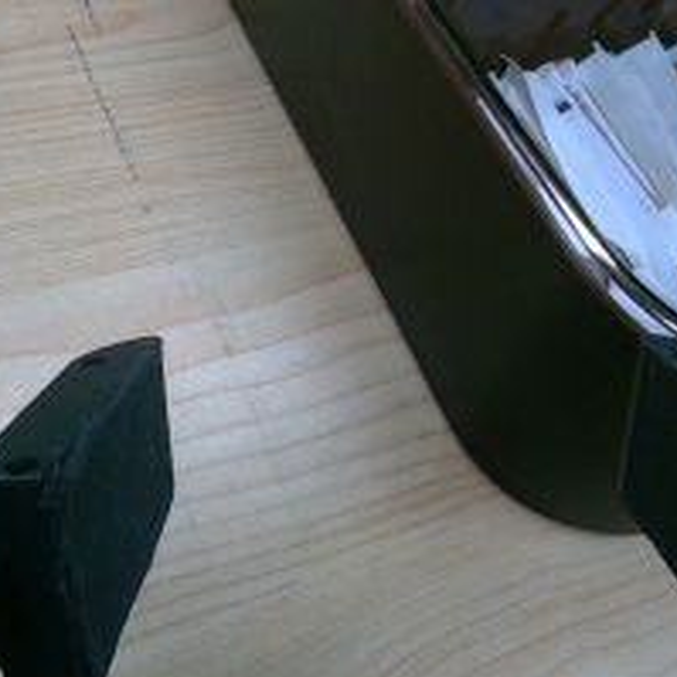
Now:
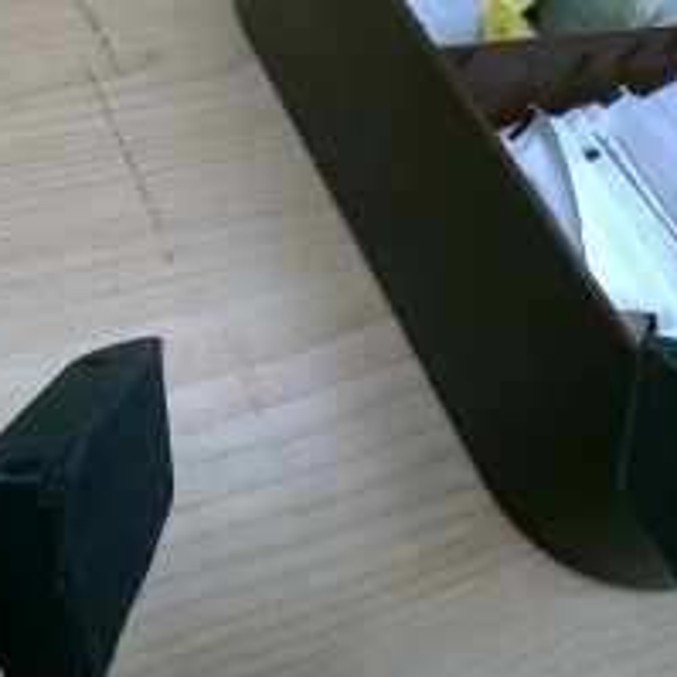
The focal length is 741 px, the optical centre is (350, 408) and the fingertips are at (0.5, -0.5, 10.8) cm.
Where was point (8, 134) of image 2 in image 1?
out of view
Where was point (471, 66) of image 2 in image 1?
[448, 16]
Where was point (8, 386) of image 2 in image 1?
out of view
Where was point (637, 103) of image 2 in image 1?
[610, 59]
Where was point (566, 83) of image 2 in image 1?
[541, 39]
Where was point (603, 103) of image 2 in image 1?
[577, 59]
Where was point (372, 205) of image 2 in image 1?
[347, 160]
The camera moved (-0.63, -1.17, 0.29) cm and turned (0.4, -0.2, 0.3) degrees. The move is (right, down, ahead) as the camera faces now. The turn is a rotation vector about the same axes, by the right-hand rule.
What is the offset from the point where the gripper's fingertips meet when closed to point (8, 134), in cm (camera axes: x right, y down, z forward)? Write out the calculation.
Same point in image 1: out of view, so can't triangulate
Depth ≈ 19.7 cm
Right of the camera ≈ -9.2 cm
Down from the camera ≈ -7.4 cm
From the fingertips = (right, down, depth) - fingertips = (-9.2, -7.4, 19.7) - (0.5, -0.5, 10.8) = (-9.7, -6.9, 8.9) cm
Would the fingertips close on that exact spot? no
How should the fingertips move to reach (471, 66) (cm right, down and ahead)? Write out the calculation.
Same point in image 1: (448, 16)
Lens distortion: small
Corrected for the turn = (448, 16) rotated by (-0.4, 0.2, -0.3) degrees = (448, 22)
Shift in y = 22 - 66 = -44 px
Pixels from centre = 22 - 408 = -386 px
Depth = (focal length × move down - pixels from centre × move ahead) / shift = (741 × (-1.17) - (-386) × 0.29) / (-44) = (-866.97 - (-111.94)) / (-44) = -755.03 / (-44) = 17.2 cm
Right of the camera = (x - centre x) × depth / focal length = (471 - 350) × 17.2 / 741 = 2.8 cm
Down from the camera = (y - centre y) × depth / focal length = (66 - 408) × 17.2 / 741 = -7.9 cm
From the fingertips = (right, down, depth) - fingertips = (2.8, -7.9, 17.2) - (0.5, -0.5, 10.8) = (2.3, -7.4, 6.4) cm
Would the fingertips close on that exact spot? no
